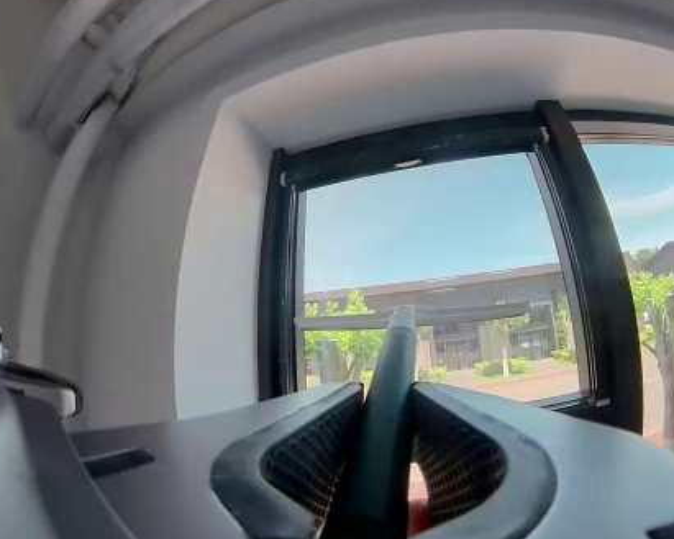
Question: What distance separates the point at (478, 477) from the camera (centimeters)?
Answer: About 5.4 cm from the camera.

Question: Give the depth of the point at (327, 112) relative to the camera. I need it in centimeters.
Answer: Somewhere near 67.5 cm.

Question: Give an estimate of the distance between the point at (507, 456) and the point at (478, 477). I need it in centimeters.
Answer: Somewhere around 2.0 cm.

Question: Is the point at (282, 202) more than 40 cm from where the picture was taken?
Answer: Yes.

